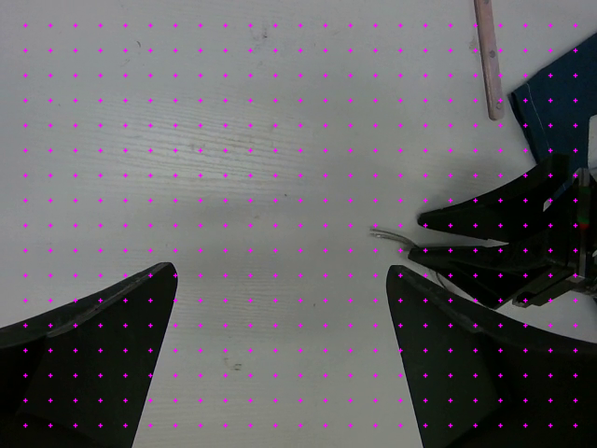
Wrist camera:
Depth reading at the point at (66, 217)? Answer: about 10.7 inches
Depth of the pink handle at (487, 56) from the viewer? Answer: about 12.7 inches
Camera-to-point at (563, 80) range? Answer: about 13.5 inches
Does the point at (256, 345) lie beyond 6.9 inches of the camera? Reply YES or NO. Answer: YES
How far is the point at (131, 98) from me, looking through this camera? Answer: about 10.7 inches
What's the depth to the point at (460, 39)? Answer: about 12.7 inches
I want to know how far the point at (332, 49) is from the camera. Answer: about 11.8 inches
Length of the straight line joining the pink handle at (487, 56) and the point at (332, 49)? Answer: about 5.7 inches
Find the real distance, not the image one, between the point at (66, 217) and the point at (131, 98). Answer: about 4.0 inches
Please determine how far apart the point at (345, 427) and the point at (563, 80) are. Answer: about 15.3 inches
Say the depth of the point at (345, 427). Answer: about 13.4 inches
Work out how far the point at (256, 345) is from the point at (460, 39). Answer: about 12.8 inches
